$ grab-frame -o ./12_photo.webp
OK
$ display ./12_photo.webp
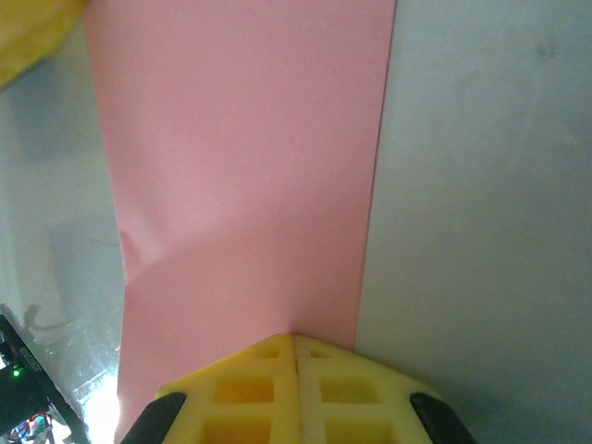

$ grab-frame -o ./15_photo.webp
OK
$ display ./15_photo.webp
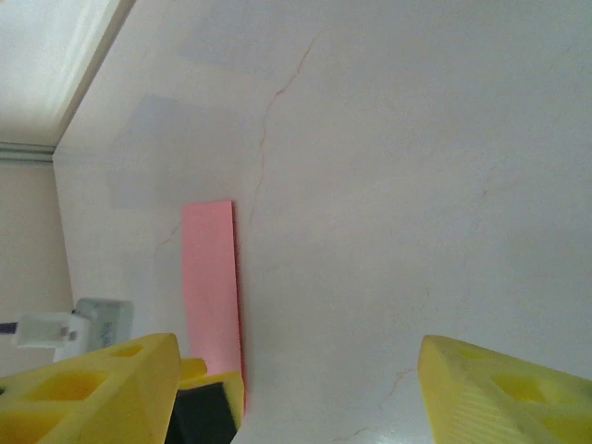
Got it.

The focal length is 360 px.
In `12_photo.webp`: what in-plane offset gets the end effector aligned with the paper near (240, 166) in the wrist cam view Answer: 1.4 cm to the left; 4.5 cm up
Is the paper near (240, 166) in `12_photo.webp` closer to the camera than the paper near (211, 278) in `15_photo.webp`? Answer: yep
